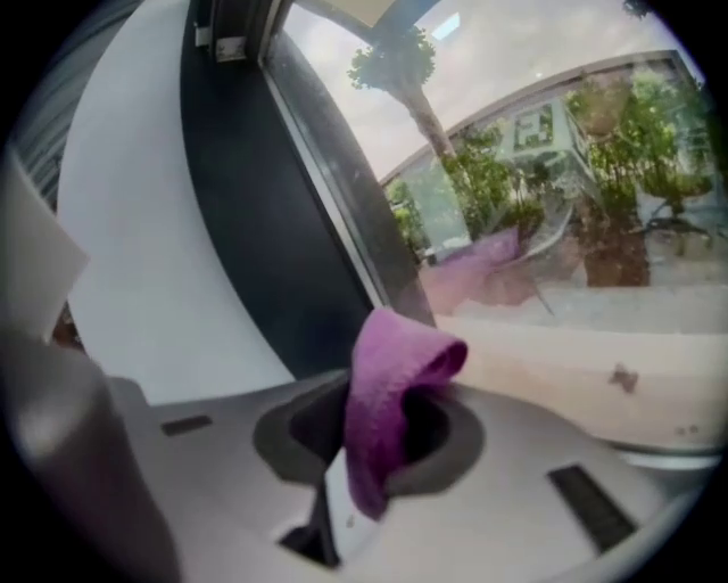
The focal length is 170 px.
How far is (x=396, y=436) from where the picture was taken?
0.074 meters

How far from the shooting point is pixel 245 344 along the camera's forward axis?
16.6cm

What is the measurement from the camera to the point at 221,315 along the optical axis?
154mm

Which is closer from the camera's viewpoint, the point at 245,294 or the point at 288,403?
the point at 288,403

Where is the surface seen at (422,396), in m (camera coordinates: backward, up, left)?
(-0.071, -0.051, -0.026)

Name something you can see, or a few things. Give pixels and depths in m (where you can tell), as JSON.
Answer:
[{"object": "cloth", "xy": [391, 375], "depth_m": 0.080}, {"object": "glass", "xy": [547, 171]}]

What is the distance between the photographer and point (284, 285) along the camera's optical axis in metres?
0.163

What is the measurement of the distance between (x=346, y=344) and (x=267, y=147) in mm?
236

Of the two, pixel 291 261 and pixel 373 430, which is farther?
pixel 291 261

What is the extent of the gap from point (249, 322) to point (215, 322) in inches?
1.56

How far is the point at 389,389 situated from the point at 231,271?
6.99 inches

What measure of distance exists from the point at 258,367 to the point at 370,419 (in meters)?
0.164

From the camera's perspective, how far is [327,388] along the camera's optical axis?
7.6cm

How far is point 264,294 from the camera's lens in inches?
6.29

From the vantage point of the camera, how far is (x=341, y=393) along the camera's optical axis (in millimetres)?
84

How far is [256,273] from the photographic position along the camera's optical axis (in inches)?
6.07

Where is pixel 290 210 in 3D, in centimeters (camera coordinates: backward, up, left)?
(-15.5, 7.8, 7.6)
